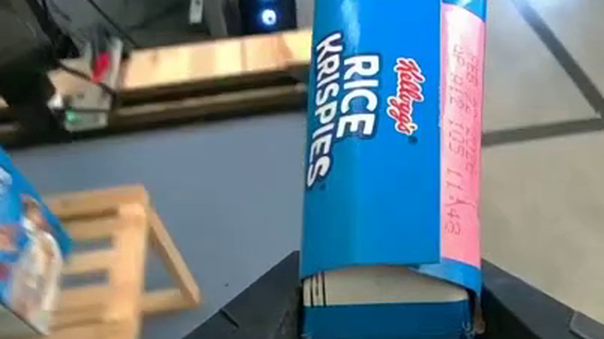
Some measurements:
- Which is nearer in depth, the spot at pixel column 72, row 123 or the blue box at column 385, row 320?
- the blue box at column 385, row 320
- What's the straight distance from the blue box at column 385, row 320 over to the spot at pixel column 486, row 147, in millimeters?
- ~1737 mm
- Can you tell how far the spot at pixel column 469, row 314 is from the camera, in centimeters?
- ~8.4 cm
